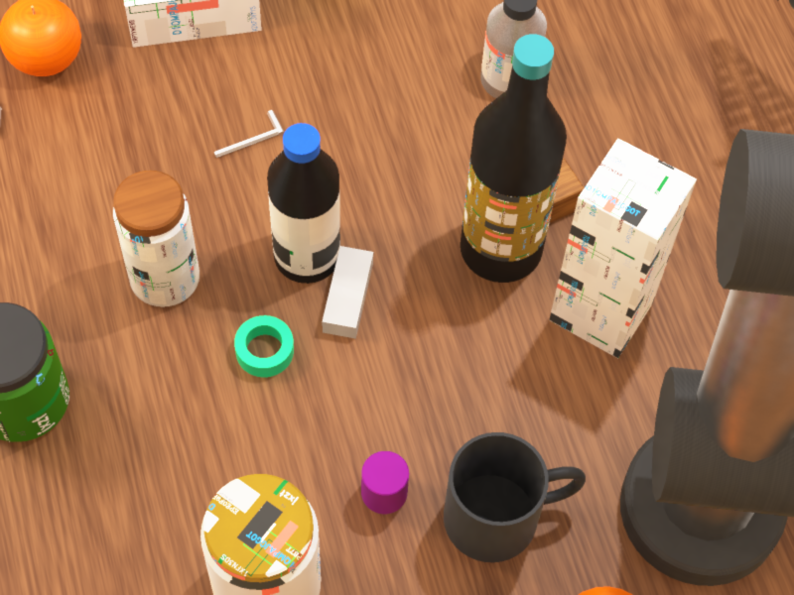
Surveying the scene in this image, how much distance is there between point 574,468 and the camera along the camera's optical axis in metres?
1.328

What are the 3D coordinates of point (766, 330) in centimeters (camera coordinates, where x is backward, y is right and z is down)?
(-110.0, 24.6, 2.2)

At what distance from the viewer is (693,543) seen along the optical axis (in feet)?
4.408

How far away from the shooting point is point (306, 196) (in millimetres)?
1360

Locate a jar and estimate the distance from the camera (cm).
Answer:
[156,238], 136.2 cm

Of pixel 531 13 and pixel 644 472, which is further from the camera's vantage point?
pixel 531 13

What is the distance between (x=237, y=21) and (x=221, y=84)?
0.213 feet

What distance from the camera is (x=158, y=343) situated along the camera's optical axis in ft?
4.770

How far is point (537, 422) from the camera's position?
4.684 feet

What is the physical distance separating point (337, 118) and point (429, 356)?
263mm

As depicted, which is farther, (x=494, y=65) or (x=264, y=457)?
(x=494, y=65)

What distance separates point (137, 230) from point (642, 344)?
45.6 centimetres

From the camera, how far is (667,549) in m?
1.341

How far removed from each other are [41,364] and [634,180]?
49.5 cm

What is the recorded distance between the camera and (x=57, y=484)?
4.563ft

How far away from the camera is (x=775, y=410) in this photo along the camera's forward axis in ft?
3.806

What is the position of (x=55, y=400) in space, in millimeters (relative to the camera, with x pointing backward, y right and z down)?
(-1379, -286, 86)

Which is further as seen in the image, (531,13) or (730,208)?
(531,13)
